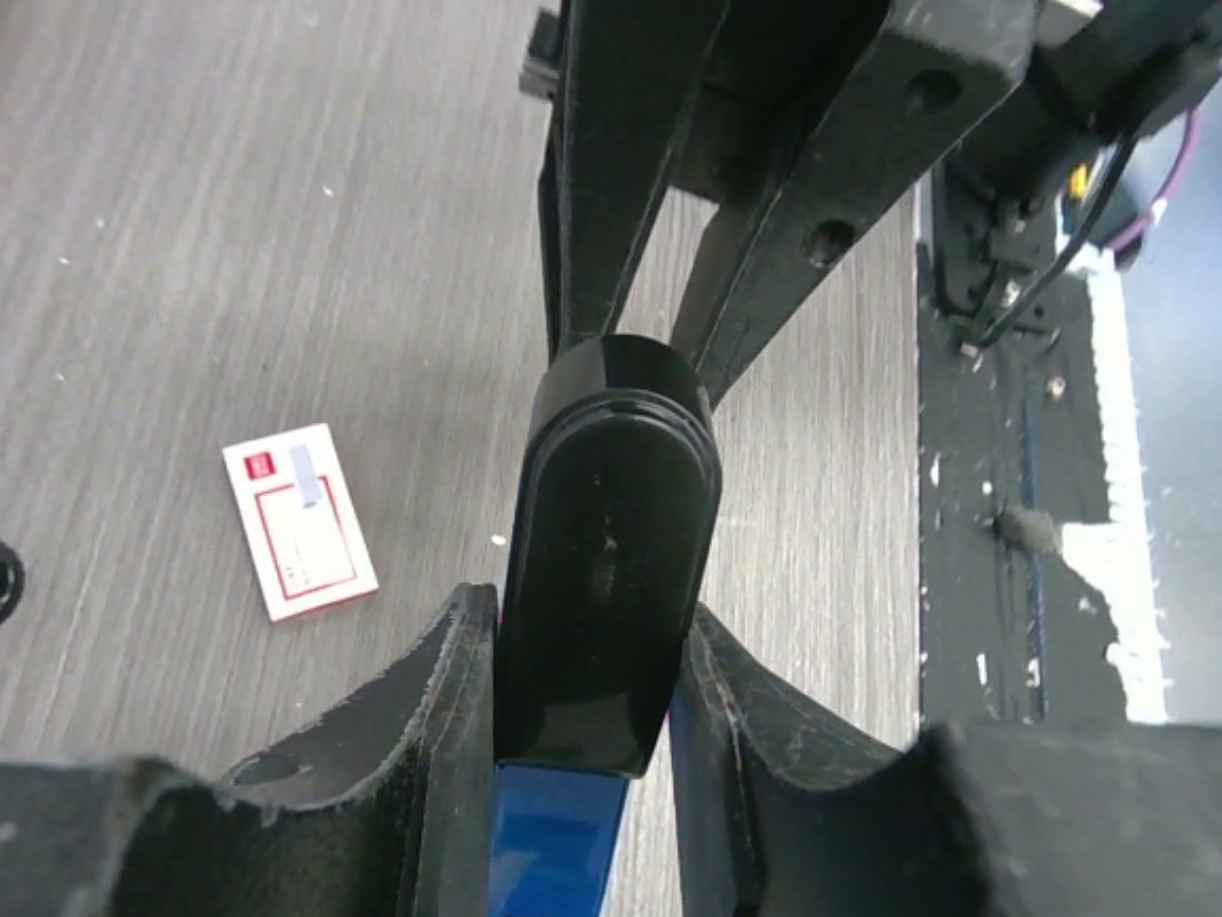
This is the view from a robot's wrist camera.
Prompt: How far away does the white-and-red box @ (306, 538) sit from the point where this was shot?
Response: 30.4 centimeters.

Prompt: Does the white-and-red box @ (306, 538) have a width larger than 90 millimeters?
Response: No.

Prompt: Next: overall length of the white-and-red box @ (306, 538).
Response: 6.9 centimeters.

